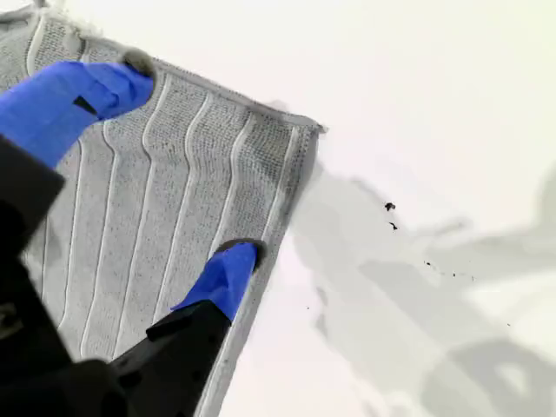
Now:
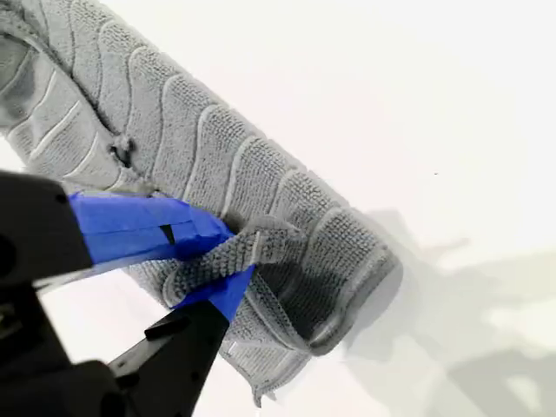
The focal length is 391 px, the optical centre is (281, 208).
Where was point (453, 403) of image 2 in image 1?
out of view
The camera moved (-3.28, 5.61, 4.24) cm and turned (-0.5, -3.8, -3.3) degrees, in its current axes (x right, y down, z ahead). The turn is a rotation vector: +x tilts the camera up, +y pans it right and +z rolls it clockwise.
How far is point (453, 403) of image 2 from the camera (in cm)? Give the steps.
In image 1: out of view, so can't triangulate
Estimated depth ≈ 15.6 cm
